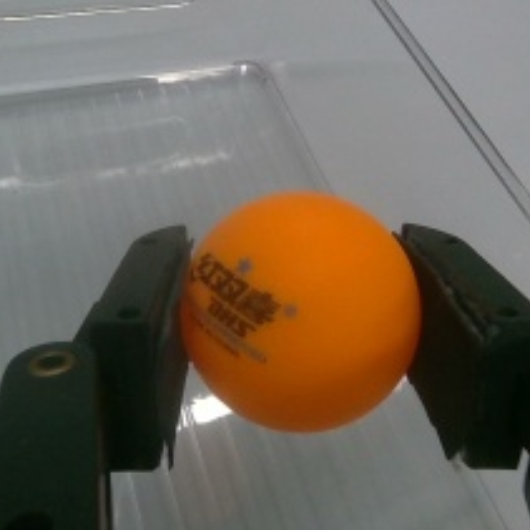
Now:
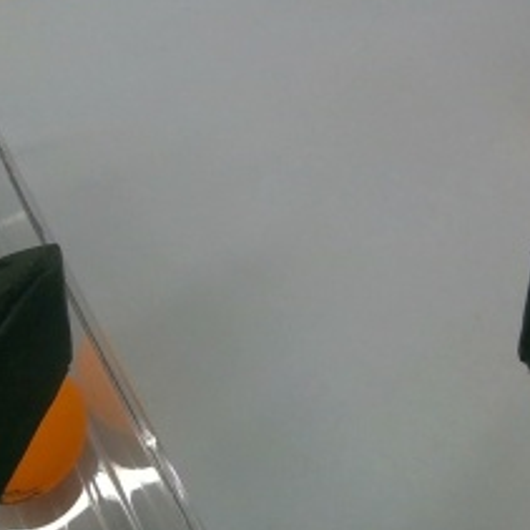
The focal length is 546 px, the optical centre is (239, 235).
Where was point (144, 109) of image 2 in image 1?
[418, 52]
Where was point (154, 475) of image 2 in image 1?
hidden
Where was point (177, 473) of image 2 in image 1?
hidden
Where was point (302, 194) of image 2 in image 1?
out of view
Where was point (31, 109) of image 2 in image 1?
[316, 36]
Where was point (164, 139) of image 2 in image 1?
[440, 84]
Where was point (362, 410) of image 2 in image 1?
out of view
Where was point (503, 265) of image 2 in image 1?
out of view
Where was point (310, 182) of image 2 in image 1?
out of view
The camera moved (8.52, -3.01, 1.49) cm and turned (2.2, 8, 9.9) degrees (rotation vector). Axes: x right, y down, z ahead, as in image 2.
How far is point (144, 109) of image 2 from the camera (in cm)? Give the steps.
In image 1: (418, 52)
Lens distortion: small
Without the rotation = (418, 52) rotated by (-2.2, -8, -9.9) degrees = (305, 60)
Parallax in x = 305 - 144 = 161 px
Pixels from centre = 305 - 239 = 66 px
Depth = (focal length * move right - pixels from centre * move ahead) / parallax = (546 * 8.52 - 66 * 1.49) / 161 = (4651.92 - 98.34) / 161 = 4553.58 / 161 = 28.3 cm
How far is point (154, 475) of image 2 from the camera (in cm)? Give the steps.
In image 1: hidden, so can't triangulate
Depth ≈ 17.7 cm
